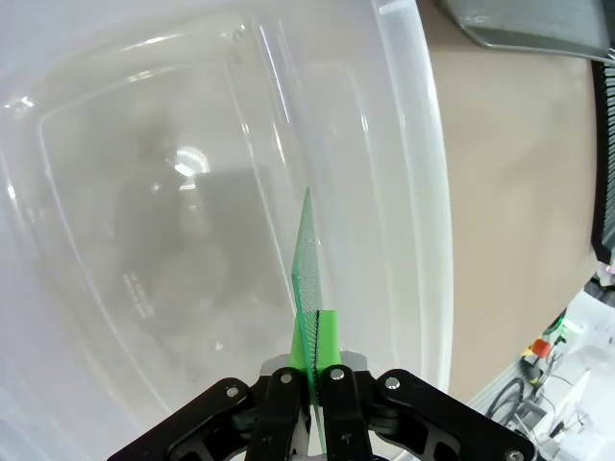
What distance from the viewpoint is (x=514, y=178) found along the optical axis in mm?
316

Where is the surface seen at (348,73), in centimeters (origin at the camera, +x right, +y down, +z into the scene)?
(2.7, -10.6, 21.1)

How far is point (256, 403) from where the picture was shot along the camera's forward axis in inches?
3.94

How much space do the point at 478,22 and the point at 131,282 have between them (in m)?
0.341

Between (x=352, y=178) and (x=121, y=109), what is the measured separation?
5.98 inches

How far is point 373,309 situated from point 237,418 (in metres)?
0.195

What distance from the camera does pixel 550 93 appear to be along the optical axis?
0.315 metres

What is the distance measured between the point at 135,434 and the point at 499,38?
0.464m

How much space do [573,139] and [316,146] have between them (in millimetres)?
388

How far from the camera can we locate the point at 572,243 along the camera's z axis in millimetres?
429

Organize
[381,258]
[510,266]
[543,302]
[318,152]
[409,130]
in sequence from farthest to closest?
[543,302]
[510,266]
[381,258]
[318,152]
[409,130]

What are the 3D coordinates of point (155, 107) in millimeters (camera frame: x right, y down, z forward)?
(-83, -70, 168)

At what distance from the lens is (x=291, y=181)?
214 mm

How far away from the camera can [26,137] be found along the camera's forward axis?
0.455 feet

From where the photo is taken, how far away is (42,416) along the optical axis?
175 mm

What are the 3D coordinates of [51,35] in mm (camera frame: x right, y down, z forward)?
(-138, -108, 127)

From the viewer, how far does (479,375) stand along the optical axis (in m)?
0.398

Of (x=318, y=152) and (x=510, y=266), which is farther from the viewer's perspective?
(x=510, y=266)

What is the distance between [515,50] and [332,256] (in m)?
0.282

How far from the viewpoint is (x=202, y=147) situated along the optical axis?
0.185 m

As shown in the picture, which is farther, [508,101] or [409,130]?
[508,101]

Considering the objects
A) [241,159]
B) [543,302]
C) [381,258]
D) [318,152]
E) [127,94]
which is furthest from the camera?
[543,302]

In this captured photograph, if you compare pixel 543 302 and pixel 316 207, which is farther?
pixel 543 302
